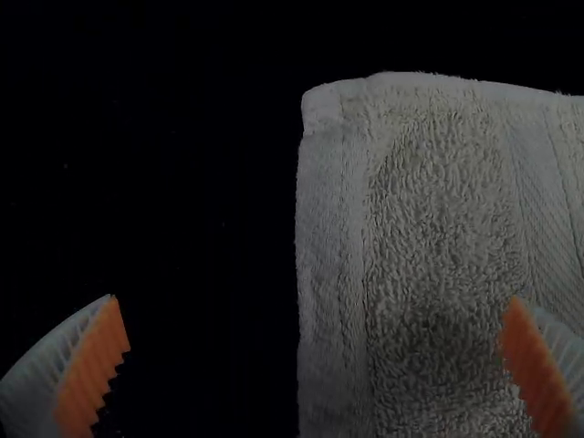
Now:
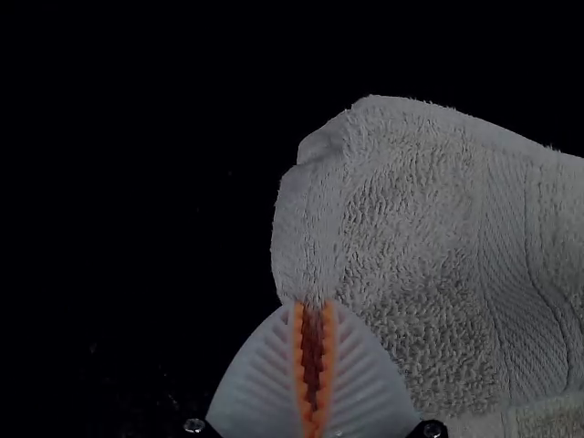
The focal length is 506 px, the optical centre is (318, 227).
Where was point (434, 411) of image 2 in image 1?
out of view
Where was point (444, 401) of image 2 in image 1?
out of view
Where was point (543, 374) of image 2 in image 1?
out of view
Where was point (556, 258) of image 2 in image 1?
out of view
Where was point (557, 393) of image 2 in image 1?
out of view
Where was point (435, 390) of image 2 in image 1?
out of view
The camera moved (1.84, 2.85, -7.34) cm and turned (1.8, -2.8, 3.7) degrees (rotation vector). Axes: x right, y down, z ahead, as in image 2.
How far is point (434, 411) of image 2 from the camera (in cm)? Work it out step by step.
Match in image 1: out of view, so can't triangulate
Estimated depth ~ 14.8 cm
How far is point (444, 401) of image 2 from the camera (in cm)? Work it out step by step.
Match in image 1: out of view, so can't triangulate
Estimated depth ~ 14.9 cm
